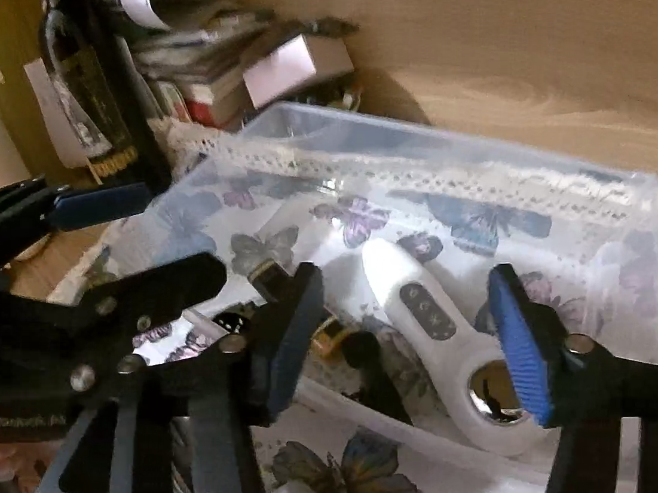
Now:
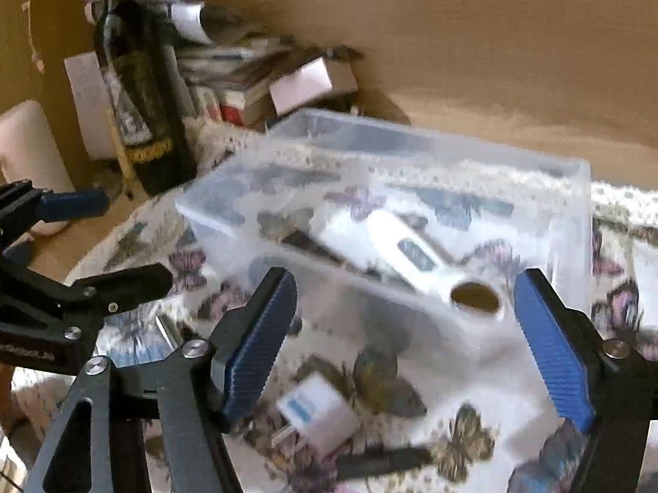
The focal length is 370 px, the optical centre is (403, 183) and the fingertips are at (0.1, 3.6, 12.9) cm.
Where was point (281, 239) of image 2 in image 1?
[255, 276]
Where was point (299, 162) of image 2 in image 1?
[282, 167]
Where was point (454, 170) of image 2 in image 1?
[475, 173]
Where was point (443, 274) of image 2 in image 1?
[461, 343]
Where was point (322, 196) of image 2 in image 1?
[309, 212]
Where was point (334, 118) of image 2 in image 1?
[320, 113]
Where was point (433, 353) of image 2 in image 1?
[443, 445]
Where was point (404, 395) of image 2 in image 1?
out of view
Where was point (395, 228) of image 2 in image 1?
[399, 265]
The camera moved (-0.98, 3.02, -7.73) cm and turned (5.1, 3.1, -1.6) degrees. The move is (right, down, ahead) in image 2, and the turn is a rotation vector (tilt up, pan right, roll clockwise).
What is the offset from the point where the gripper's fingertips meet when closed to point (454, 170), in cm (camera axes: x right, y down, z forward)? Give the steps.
Match in image 1: (475, 173)
Lens distortion: small
Corrected for the turn = (475, 173) rotated by (-5.1, -3.1, 1.6) degrees = (454, 208)
Parallax in y = 208 − 170 = 38 px
Pixels from centre = 208 − 183 = 25 px
Depth = (focal length × move down − pixels from centre × move ahead) ÷ parallax = (370 × 3.02 − 25 × (-7.73)) ÷ 38 = (1117.4 − (-193.25)) ÷ 38 = 1310.65 ÷ 38 = 34.5 cm
Right of the camera = (x − centre x) × depth ÷ focal length = (454 − 403) × 34.5 ÷ 370 = 4.8 cm
Down from the camera = (y − centre y) × depth ÷ focal length = (170 − 183) × 34.5 ÷ 370 = -1.2 cm
From the fingertips = (right, down, depth) − fingertips = (4.8, -1.2, 34.5) − (0.1, 3.6, 12.9) = (4.7, -4.8, 21.6) cm
Between the fingers? no
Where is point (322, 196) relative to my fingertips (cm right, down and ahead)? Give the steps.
Match in image 1: (309, 212)
Lens distortion: small
Corrected for the turn = (309, 212) rotated by (-5.1, -3.1, 1.6) degrees = (285, 243)
Parallax in y = 243 − 196 = 47 px
Pixels from centre = 243 − 183 = 60 px
Depth = (focal length × move down − pixels from centre × move ahead) ÷ parallax = (370 × 3.02 − 60 × (-7.73)) ÷ 47 = (1117.4 − (-463.8)) ÷ 47 = 1581.2 ÷ 47 = 33.6 cm
Right of the camera = (x − centre x) × depth ÷ focal length = (322 − 403) × 33.6 ÷ 370 = -7.4 cm
Down from the camera = (y − centre y) × depth ÷ focal length = (196 − 183) × 33.6 ÷ 370 = 1.2 cm
From the fingertips = (right, down, depth) − fingertips = (-7.4, 1.2, 33.6) − (0.1, 3.6, 12.9) = (-7.5, -2.4, 20.7) cm
Between the fingers? no
